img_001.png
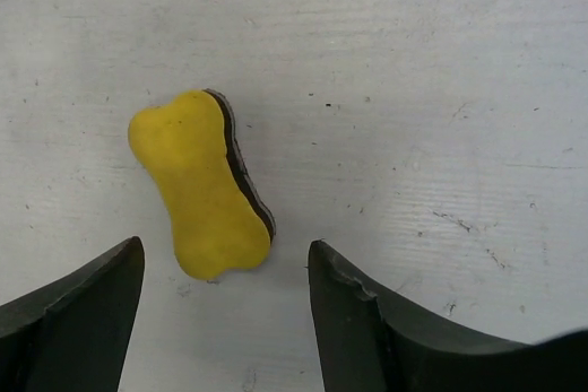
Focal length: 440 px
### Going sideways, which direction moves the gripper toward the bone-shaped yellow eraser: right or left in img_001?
left

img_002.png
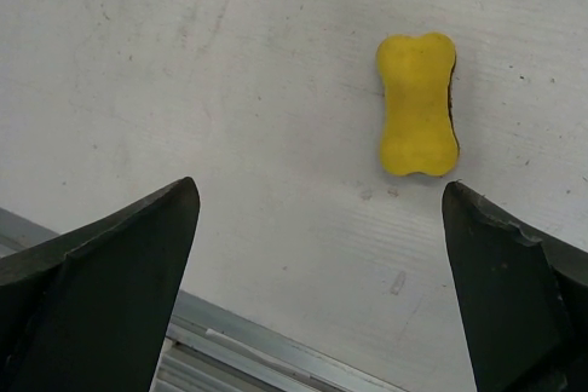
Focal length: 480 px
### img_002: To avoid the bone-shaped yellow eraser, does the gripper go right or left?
left

